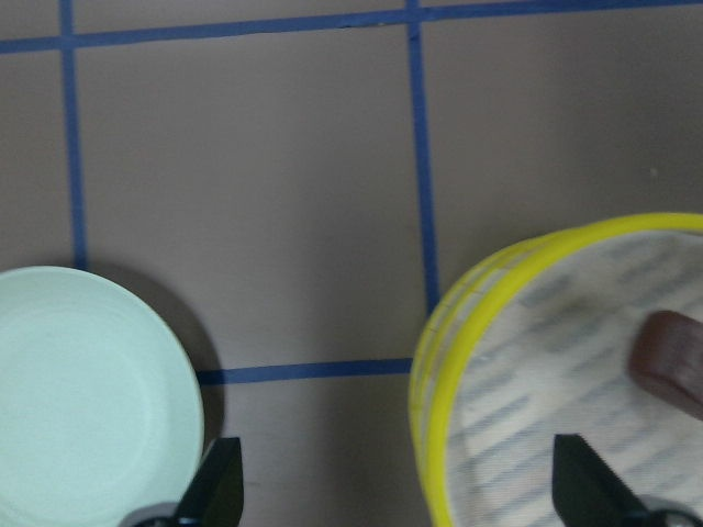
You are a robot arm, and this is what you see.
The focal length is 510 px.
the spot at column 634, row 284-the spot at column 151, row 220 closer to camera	the spot at column 634, row 284
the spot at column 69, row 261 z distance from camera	15.1 in
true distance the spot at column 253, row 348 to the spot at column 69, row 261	6.1 in
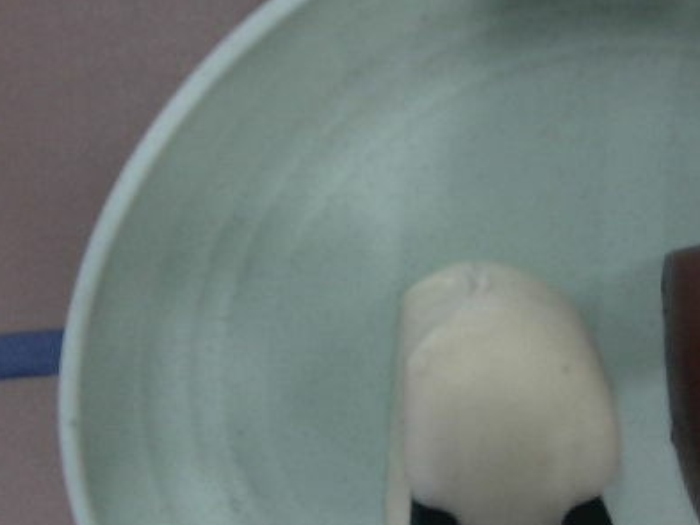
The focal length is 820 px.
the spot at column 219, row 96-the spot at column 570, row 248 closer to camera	the spot at column 219, row 96
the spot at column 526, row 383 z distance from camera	5.3 in
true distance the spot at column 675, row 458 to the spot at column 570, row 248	2.2 in
